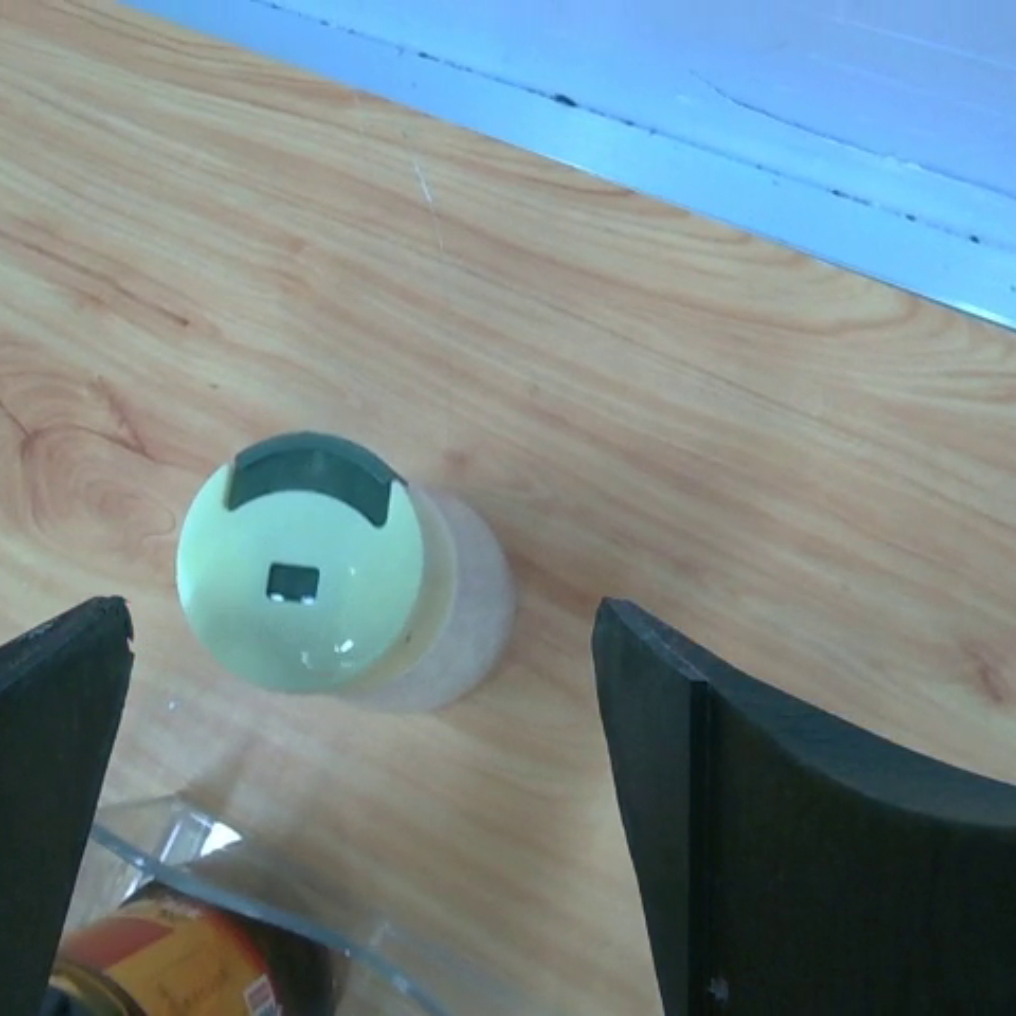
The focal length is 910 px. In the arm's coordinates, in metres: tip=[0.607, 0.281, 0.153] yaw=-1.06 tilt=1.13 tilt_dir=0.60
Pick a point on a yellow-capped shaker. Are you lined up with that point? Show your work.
Yellow-capped shaker: pixel (318, 561)
Going straight down, the gripper lands at: (371, 629)
Error right in the image ≈ -0.009 m
Error up in the image ≈ 0.012 m
Image right, in the arm's axes = (cos(yaw), sin(yaw)) = (cos(-1.06), sin(-1.06)) = (0.489, -0.872)
Image up, in the arm's axes = (-sin(yaw), cos(yaw)) = (0.872, 0.489)
Move = error right × image right + error up × image up = -0.009 × (0.489, -0.872) + 0.012 × (0.872, 0.489) = (0.006, 0.014) m
Target = tip + move = (0.607, 0.281) + (0.006, 0.014) = (0.613, 0.295) m
Distance to move = √(0.006² + 0.014²) = 0.015 m
Lined up (within 0.02 m)? 0.015 < 0.02, so yes
